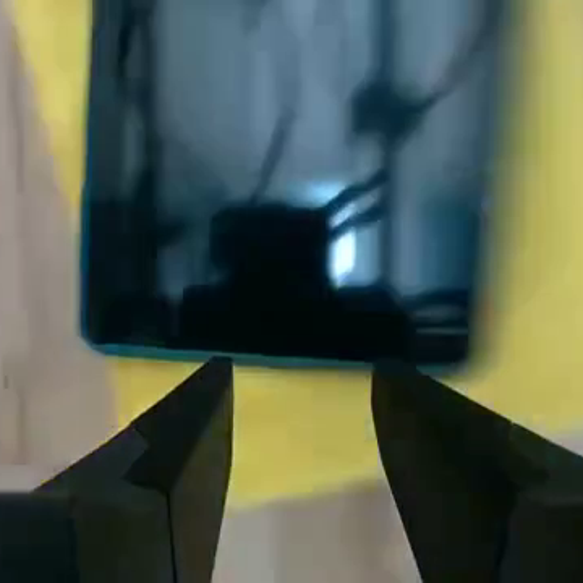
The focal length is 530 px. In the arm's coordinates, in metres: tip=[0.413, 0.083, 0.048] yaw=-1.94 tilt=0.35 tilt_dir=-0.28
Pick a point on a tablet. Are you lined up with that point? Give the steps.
Tablet: at (295, 119)
Going straight down, the gripper lands at: (300, 353)
Offset right in the picture ≈ -0.002 m
Offset up in the picture ≈ 0.069 m
Picture right, in the arm's axes = (cos(yaw), sin(yaw)) = (cos(-1.94), sin(-1.94)) = (-0.361, -0.933)
Picture up, in the arm's axes = (-sin(yaw), cos(yaw)) = (0.933, -0.361)
Move = offset right × picture right + offset up × picture up = -0.002 × (-0.361, -0.933) + 0.069 × (0.933, -0.361) = (0.065, -0.023) m
Target = tip + move = (0.413, 0.083) + (0.065, -0.023) = (0.478, 0.060) m
Length of the move = √(0.065² + (-0.023)²) = 0.069 m
Lined up (within 0.02 m)? 0.069 ≥ 0.02, so no
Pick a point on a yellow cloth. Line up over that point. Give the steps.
Yellow cloth: at (569, 371)
Going straight down, the gripper lands at: (300, 353)
Offset right in the picture ≈ 0.082 m
Offset up in the picture ≈ -0.006 m
Picture right, in the arm's axes = (cos(yaw), sin(yaw)) = (cos(-1.94), sin(-1.94)) = (-0.361, -0.933)
Picture up, in the arm's axes = (-sin(yaw), cos(yaw)) = (0.933, -0.361)
Move = offset right × picture right + offset up × picture up = 0.082 × (-0.361, -0.933) + (-0.006) × (0.933, -0.361) = (-0.035, -0.074) m
Target = tip + move = (0.413, 0.083) + (-0.035, -0.074) = (0.378, 0.009) m
Length of the move = √((-0.035)² + (-0.074)²) = 0.082 m
Lined up before moving (within 0.02 m)? 0.082 ≥ 0.02, so no
